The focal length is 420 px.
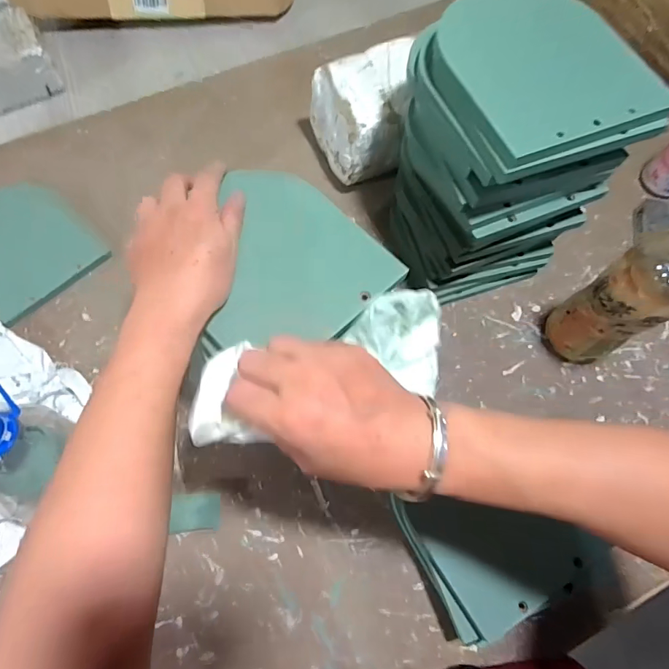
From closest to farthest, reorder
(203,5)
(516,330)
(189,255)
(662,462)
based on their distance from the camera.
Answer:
(662,462), (189,255), (516,330), (203,5)

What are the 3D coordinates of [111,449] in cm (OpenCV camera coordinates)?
(-12.3, 6.4, 21.7)

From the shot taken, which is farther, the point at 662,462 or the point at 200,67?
the point at 200,67

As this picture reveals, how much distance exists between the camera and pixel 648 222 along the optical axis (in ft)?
1.90

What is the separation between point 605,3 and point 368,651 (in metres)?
0.99

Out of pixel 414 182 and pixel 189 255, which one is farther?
pixel 414 182

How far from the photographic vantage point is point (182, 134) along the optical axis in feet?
2.00

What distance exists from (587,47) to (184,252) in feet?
1.22

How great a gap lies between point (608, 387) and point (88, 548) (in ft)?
1.76

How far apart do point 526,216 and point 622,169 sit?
10.81 inches

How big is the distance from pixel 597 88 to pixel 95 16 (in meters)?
0.71

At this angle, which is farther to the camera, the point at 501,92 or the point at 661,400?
the point at 661,400

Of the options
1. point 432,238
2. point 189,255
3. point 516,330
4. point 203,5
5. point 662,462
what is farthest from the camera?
point 203,5

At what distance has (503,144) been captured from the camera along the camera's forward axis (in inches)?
13.16

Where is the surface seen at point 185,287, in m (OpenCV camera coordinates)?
(-0.099, -0.030, 0.270)

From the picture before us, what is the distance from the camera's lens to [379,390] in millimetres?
240

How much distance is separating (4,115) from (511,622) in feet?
2.90

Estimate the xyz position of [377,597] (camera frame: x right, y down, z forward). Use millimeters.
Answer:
(40, 255, 390)

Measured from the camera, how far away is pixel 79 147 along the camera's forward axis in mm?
584

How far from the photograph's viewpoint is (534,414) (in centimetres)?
47.7

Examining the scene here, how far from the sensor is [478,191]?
1.222ft

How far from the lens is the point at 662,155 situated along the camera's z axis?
59.8 cm

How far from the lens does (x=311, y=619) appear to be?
0.38 m
